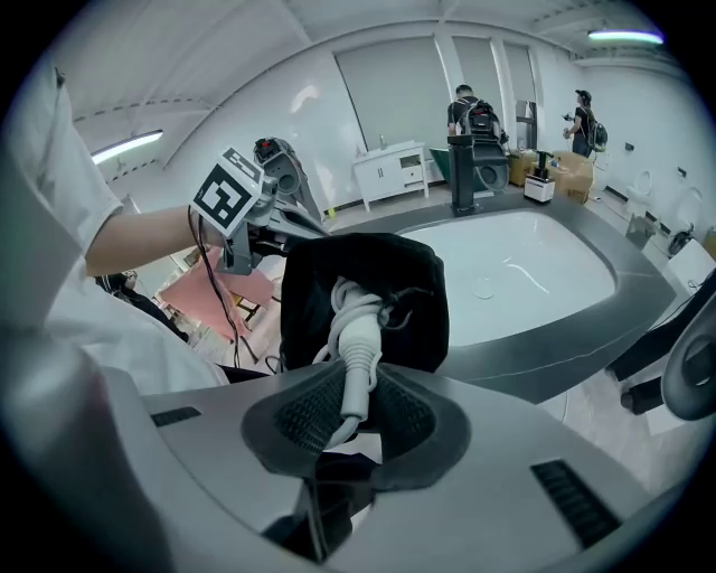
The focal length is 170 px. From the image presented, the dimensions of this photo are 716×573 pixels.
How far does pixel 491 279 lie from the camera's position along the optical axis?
375mm

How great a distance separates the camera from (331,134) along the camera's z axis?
2.126m

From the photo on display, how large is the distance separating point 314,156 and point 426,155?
1791mm

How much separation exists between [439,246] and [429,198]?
2290mm

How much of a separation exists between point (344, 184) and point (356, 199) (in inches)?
13.49

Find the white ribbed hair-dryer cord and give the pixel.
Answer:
(361, 347)

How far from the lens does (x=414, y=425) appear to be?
0.206ft

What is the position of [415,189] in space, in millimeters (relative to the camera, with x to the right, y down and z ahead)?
(814, -1324, 2252)

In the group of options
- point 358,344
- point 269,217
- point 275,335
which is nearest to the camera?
point 358,344

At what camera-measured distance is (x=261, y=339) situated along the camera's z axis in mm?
1303

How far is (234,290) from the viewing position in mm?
914

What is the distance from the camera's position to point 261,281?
1.146 meters

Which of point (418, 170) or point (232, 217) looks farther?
point (418, 170)

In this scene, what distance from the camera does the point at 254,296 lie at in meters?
1.078

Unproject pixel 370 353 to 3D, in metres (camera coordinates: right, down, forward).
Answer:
(0.007, 0.048, 0.106)

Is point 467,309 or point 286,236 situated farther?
point 467,309

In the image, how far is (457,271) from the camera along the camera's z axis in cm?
41.1

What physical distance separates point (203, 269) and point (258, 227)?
89.1cm
